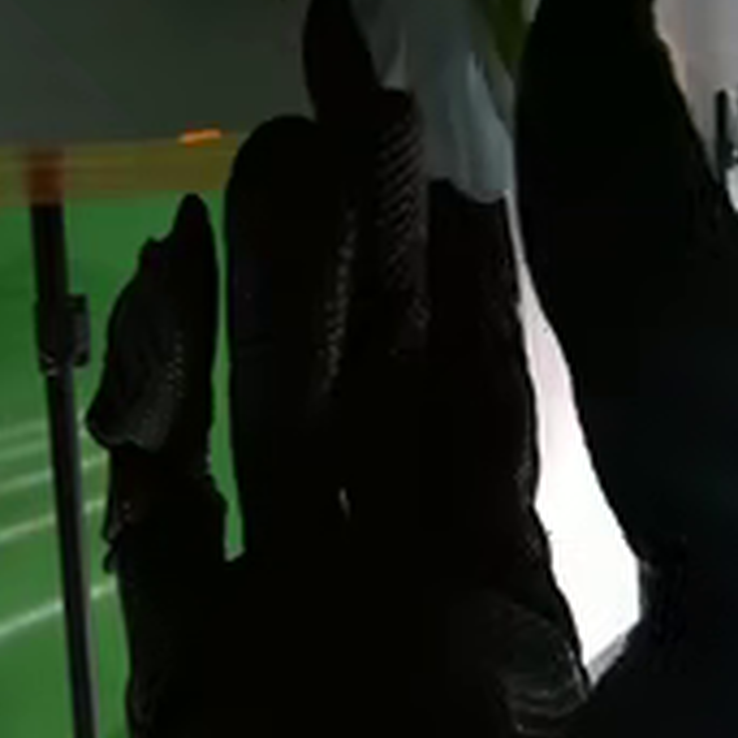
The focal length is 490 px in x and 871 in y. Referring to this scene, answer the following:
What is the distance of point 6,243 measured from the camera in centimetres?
105.4

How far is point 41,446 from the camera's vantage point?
3.672ft

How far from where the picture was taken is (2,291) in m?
1.057

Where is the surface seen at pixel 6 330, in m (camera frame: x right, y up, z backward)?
(-0.831, 0.050, -1.067)

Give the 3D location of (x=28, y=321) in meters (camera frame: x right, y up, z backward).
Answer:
(-0.794, 0.062, -1.088)

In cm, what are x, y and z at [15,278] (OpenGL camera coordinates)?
(-81.4, 11.7, -106.9)

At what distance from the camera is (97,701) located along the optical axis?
1.235ft

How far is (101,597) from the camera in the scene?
112.5 cm

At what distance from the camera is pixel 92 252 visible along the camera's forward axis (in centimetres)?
113.6

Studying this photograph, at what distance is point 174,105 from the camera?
0.238m

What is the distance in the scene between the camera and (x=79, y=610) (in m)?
0.362

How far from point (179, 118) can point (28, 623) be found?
3.916ft

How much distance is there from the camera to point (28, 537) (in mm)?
1114

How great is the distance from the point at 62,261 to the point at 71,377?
50 mm
